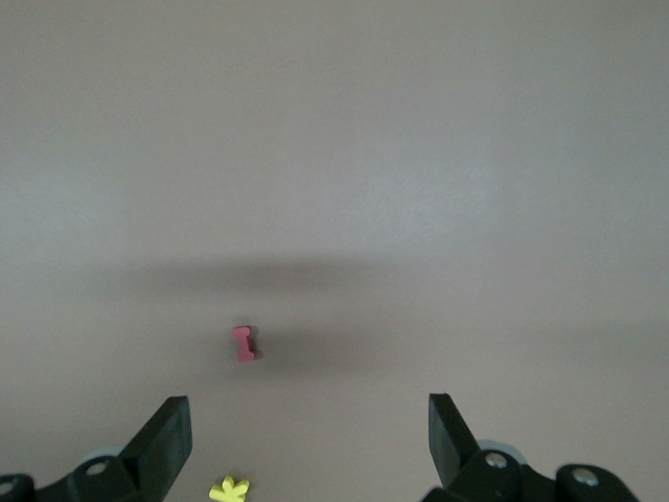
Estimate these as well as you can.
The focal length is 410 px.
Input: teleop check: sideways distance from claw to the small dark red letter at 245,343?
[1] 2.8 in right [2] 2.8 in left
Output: [2]
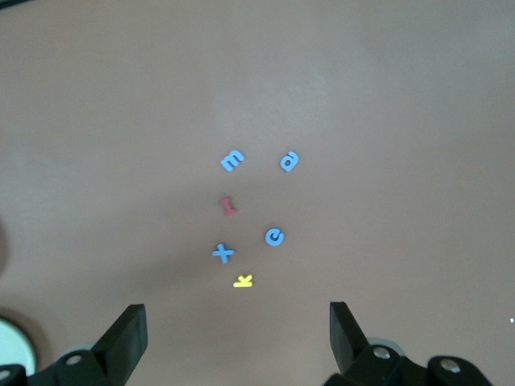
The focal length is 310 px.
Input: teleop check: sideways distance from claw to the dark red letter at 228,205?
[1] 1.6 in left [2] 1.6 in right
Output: [1]
